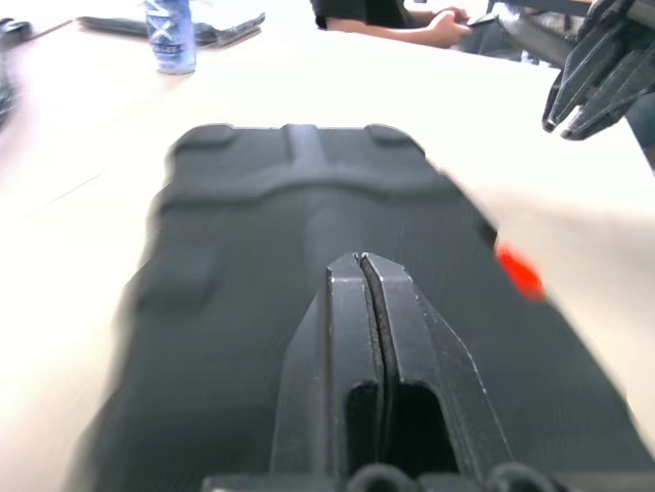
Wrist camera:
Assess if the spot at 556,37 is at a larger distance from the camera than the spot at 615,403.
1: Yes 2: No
1
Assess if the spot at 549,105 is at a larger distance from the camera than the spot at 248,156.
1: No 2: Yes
1
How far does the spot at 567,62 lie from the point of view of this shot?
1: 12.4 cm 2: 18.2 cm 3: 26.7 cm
2
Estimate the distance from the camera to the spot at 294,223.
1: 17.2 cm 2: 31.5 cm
1
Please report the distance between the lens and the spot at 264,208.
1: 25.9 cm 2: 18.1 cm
2
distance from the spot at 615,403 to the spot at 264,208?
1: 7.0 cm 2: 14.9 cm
2
